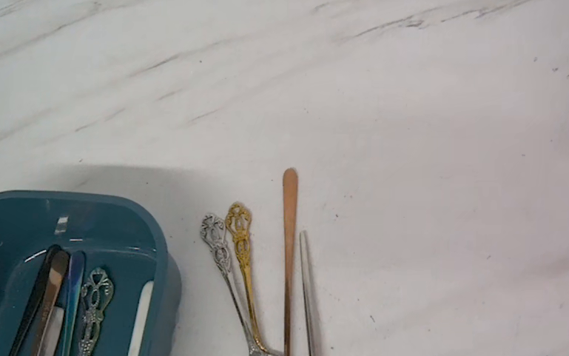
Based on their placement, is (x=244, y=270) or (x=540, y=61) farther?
(x=540, y=61)

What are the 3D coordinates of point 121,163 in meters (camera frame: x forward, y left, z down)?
(0.445, 0.136, -0.009)

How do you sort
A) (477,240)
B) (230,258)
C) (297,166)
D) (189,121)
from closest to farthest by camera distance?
(477,240) < (230,258) < (297,166) < (189,121)

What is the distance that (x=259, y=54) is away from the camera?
18.69 inches

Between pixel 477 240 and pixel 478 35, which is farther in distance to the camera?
pixel 478 35

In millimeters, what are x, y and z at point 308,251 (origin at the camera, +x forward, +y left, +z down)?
(378, -19, 53)

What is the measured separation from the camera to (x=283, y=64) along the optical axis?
46.4cm

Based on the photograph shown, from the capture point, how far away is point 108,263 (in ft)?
1.310

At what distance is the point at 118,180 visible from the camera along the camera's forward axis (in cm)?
43.7

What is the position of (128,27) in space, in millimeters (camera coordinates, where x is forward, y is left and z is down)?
(518, 147, -133)

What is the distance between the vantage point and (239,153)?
0.429 meters

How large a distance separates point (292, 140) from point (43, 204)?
0.622ft

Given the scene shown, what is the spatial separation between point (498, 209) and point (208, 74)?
27.8 centimetres

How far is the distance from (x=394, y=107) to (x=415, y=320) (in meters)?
0.171

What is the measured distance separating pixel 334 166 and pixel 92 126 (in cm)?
22.0

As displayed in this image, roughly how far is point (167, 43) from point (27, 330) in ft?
0.867

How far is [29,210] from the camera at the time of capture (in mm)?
376

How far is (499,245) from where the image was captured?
35.3 centimetres

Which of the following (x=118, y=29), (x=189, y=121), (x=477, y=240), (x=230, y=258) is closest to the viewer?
(x=477, y=240)

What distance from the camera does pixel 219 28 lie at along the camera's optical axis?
19.56 inches

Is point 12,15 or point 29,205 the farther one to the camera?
point 12,15

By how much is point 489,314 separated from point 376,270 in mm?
85

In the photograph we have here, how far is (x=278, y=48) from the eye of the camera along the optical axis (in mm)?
473
